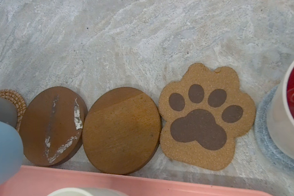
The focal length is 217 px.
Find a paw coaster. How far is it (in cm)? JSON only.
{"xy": [204, 117], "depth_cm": 26.1}
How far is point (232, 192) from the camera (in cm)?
23.3
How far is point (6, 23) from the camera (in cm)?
40.6
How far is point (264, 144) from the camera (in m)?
0.239
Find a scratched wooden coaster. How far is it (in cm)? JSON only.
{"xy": [54, 126], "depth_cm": 30.6}
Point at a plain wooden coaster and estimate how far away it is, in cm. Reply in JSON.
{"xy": [121, 129], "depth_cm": 28.0}
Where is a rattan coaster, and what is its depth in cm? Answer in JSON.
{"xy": [12, 100], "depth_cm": 34.8}
